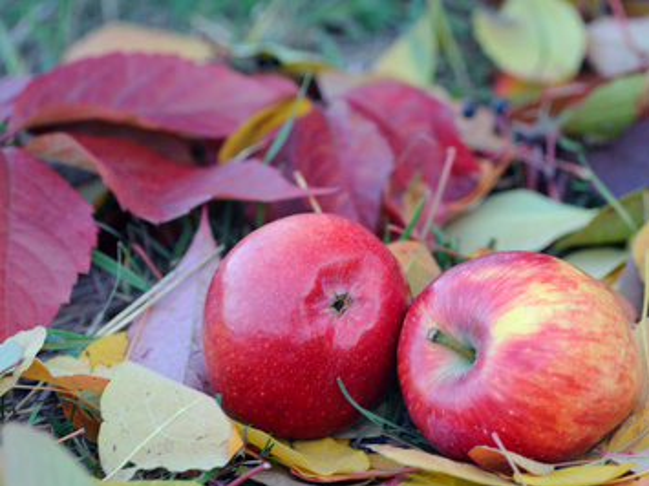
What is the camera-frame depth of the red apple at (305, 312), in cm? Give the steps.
Opposite edges: (305, 213), (305, 439)
Real size across the view ≈ 7.2 cm
Size in the image = 439 − 213 = 226 px
Focal length ≈ 1860 px
Distance from the camera = focal length × real size ÷ size in the image = 1860 × 7.2 ÷ 226 = 59.3 cm
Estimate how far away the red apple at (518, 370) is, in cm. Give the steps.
Opposite edges: (396, 356), (639, 358)
Real size across the view ≈ 7.5 cm
Size in the image = √((639 − 396)² + (358 − 356)²) = 243 px
Distance from the camera = focal length × real size ÷ size in the image = 1860 × 7.5 ÷ 243 = 57.4 cm
